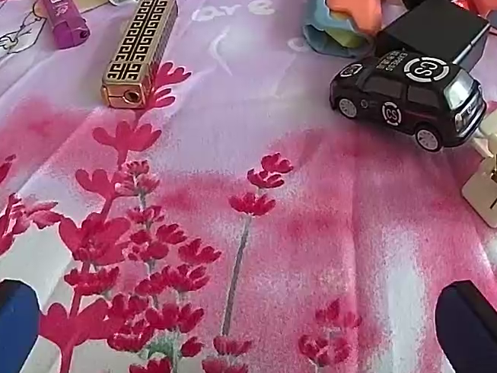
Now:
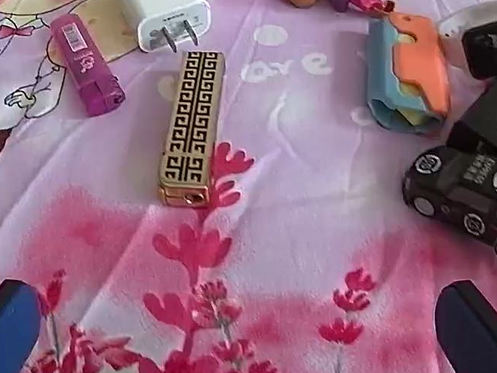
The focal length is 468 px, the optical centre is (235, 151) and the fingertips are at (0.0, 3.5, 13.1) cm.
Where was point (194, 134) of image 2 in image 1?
[137, 48]
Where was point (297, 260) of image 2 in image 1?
[218, 147]
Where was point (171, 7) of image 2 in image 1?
out of view
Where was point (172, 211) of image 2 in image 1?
[114, 111]
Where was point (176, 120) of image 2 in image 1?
[124, 40]
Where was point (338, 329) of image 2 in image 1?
[248, 202]
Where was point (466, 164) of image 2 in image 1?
[381, 59]
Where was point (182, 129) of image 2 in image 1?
[128, 46]
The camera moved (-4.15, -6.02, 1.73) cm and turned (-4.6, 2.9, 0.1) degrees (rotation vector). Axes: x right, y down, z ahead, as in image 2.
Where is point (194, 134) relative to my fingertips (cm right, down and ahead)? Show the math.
Match in image 1: (137, 48)
Lens distortion: small
With the camera's turn undone = (137, 48) rotated by (4.6, -2.9, -0.1) degrees = (109, 6)
Disparity in y = 6 - 134 = -128 px
Pixels from centre = 6 - 151 = -145 px
Depth = (focal length · move down - pixels from centre · move ahead) / disparity = (468 · (-6.02) - (-145) · 1.73) / (-128) = (-2817.36 - (-250.85)) / (-128) = -2566.51 / (-128) = 20.1 cm
Right of the camera = (x - centre x) · depth / focal length = (194 - 235) · 20.1 / 468 = -1.8 cm
Down from the camera = (y - centre y) · depth / focal length = (134 - 151) · 20.1 / 468 = -0.7 cm
Offset = (right, down, depth) - fingertips = (-1.8, -0.7, 20.1) - (0.0, 3.5, 13.1) = (-1.8, -4.2, 7.0) cm
Is that point where the fingertips would close? no
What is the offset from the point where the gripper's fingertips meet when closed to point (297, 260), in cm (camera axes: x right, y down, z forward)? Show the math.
Match in image 1: (218, 147)
Lens distortion: small
With the camera's turn undone = (218, 147) rotated by (4.6, -2.9, -0.1) degrees = (194, 109)
Disparity in y = 109 - 260 = -151 px
Pixels from centre = 109 - 151 = -42 px
Depth = (focal length · move down - pixels from centre · move ahead) / disparity = (468 · (-6.02) - (-42) · 1.73) / (-151) = (-2817.36 - (-72.66)) / (-151) = -2744.7 / (-151) = 18.2 cm
Right of the camera ≈ 2.5 cm
Down from the camera ≈ 4.4 cm
Offset = (right, down, depth) - fingertips = (2.5, 4.4, 18.2) - (0.0, 3.5, 13.1) = (2.5, 0.9, 5.1) cm
Is that point where the fingertips would close? no
